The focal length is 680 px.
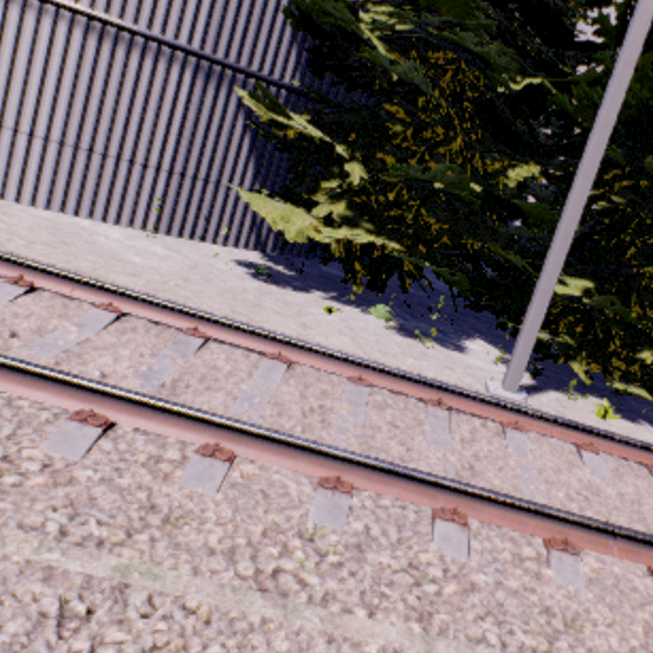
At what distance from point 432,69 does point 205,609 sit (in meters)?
8.49

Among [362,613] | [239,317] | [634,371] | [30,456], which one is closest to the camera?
[362,613]

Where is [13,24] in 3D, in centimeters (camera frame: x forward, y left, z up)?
(984, 398, 400)

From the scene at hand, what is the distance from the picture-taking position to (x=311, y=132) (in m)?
10.6

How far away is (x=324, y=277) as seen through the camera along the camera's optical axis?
11.7 m

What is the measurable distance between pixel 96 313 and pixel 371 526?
3.40 meters

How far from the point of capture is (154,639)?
3.09m

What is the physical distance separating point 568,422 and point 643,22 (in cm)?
441

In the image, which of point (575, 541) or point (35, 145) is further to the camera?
point (35, 145)

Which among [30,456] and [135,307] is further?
[135,307]

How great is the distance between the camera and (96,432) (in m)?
4.43

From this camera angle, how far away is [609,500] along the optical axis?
17.8ft

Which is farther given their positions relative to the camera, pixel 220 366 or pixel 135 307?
pixel 135 307

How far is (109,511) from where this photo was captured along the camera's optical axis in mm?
3943

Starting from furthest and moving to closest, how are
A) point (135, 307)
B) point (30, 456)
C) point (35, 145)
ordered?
1. point (35, 145)
2. point (135, 307)
3. point (30, 456)

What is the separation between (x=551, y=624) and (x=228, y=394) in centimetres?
297

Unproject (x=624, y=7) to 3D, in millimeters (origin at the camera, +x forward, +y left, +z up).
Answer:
(8724, -4142, 4450)

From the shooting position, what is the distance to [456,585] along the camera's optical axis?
3.90 meters

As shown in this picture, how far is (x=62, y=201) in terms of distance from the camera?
10.7 metres

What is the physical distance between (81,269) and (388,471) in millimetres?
5164

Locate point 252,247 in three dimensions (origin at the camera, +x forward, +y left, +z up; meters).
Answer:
(12.12, 1.16, 1.36)

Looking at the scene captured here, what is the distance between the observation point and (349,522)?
167 inches

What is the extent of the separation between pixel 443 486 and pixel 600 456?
2588 millimetres
